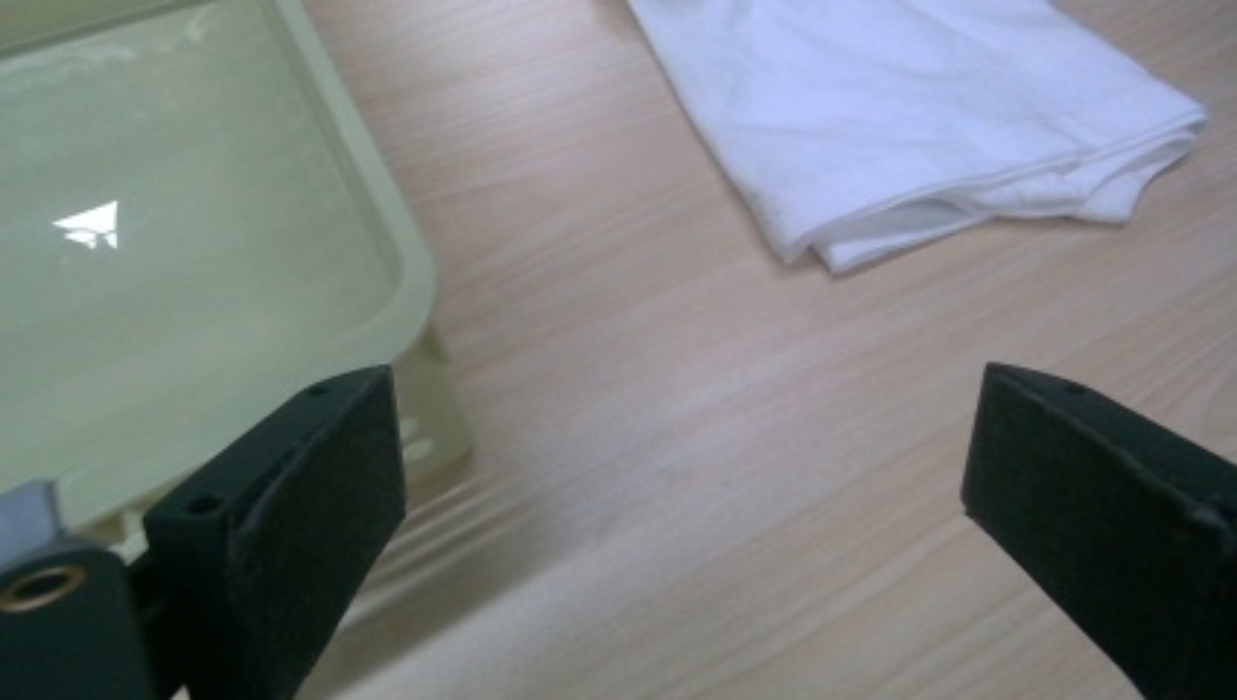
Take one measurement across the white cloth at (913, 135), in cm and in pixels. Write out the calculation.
True size ≈ 18.0 cm
Endpoints: (704, 135), (1194, 135)
Size in the image = 1194 − 704 = 490 px
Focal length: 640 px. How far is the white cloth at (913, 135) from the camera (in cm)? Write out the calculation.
Distance from the camera = focal length × true size ÷ size in the image = 640 × 18.0 ÷ 490 = 23.5 cm
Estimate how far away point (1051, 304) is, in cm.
21.1
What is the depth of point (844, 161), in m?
0.221
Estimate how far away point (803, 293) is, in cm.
21.3
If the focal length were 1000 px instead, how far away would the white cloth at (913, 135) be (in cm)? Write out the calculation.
Distance from the camera = focal length × true size ÷ size in the image = 1000 × 18.0 ÷ 490 = 36.7 cm
